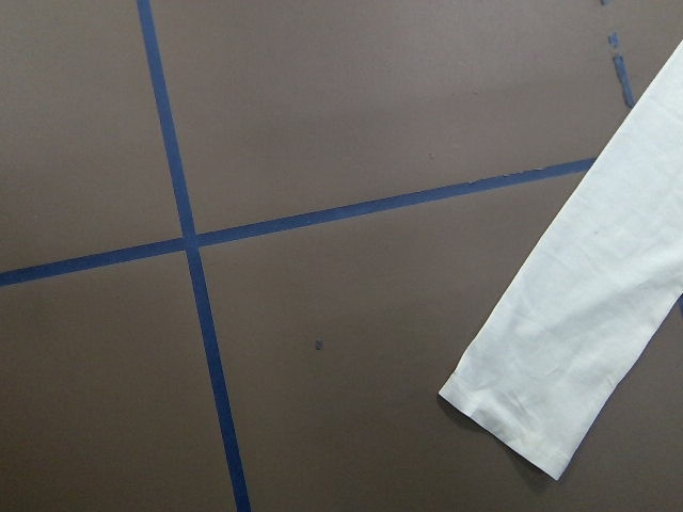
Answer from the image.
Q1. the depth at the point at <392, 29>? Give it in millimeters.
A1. The depth is 425 millimeters.

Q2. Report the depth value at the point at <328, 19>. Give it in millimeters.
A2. Approximately 418 millimeters.

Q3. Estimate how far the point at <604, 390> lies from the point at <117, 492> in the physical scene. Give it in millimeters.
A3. About 387 millimeters, straight-line.

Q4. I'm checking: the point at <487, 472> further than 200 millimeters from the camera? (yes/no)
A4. Yes

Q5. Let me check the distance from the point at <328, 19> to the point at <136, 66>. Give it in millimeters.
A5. That's roughly 161 millimeters.

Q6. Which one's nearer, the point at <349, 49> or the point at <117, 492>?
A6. the point at <117, 492>

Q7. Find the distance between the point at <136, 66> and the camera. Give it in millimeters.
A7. I'd say 392 millimeters.

